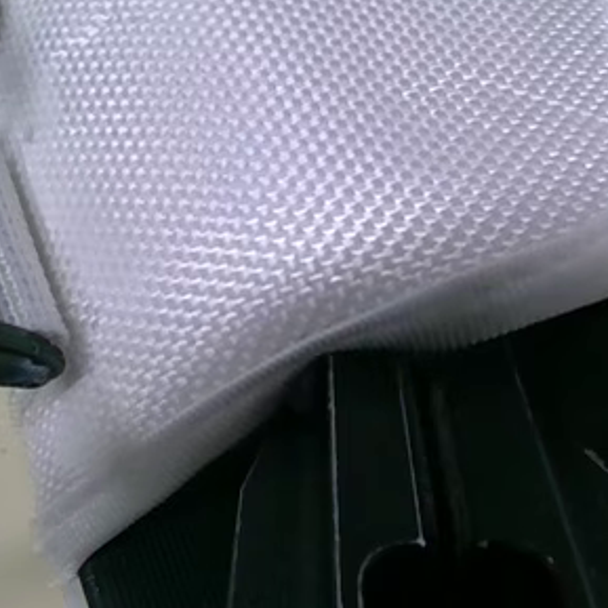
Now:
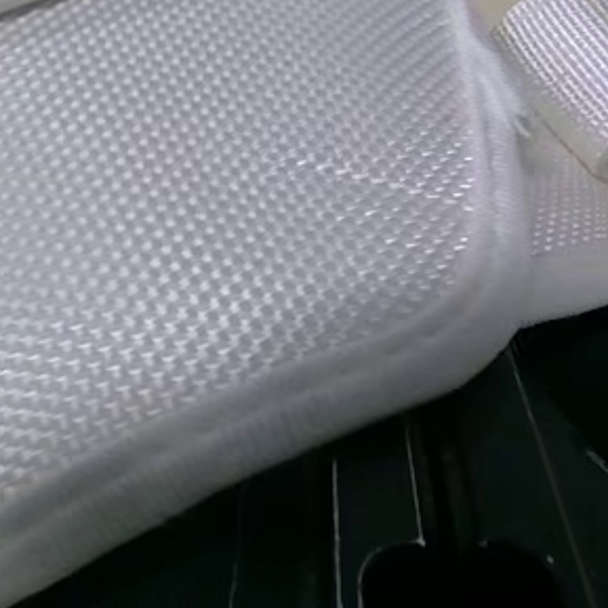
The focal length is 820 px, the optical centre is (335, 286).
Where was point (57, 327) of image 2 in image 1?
[267, 224]
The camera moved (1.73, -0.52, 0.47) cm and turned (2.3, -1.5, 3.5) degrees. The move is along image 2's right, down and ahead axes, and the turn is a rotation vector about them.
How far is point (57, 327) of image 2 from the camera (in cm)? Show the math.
Match in image 1: (267, 224)
Lens distortion: small
With the camera's turn undone = (267, 224) rotated by (-2.3, 1.5, -3.5) degrees = (286, 261)
Parallax in x = 286 − 57 = 229 px
Pixels from centre = 286 − 335 = -49 px
Depth = (focal length × move right − pixels from centre × move ahead) ÷ parallax = (820 × 1.73 − (-49) × 0.47) ÷ 229 = (1418.6 − (-23.03)) ÷ 229 = 1441.63 ÷ 229 = 6.3 cm
